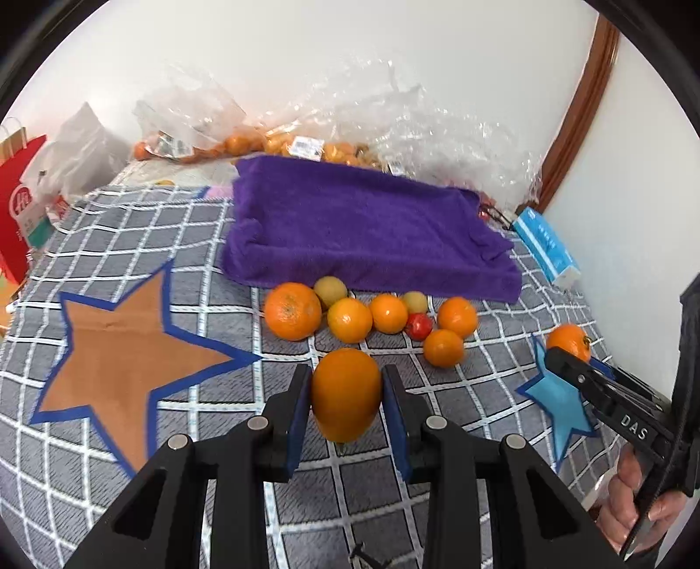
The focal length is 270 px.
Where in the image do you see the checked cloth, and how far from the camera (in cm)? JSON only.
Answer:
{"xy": [131, 245], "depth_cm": 20.6}

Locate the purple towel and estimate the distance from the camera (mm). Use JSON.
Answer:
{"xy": [363, 228], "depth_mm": 311}

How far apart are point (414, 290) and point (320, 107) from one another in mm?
361

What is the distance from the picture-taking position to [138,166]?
301 mm

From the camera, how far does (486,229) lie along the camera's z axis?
0.35 m

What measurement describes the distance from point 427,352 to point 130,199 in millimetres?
382

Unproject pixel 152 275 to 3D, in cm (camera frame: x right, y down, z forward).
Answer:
(-16.8, -2.5, 18.9)

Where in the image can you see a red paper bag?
[18,210]

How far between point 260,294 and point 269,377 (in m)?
0.08

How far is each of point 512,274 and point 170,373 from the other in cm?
36.1

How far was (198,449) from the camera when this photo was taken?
6.5 centimetres

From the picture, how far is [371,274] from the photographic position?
231mm

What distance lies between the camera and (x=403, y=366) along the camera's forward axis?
0.670 ft

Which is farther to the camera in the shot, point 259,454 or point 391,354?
point 391,354

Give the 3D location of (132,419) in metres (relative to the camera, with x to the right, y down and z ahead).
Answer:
(-0.134, 0.072, 0.118)

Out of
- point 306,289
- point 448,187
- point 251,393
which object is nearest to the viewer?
point 251,393

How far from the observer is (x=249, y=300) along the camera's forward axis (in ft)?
0.67

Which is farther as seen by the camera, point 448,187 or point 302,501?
point 448,187

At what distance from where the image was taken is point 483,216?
462 mm

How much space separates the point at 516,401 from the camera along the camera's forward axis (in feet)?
0.67
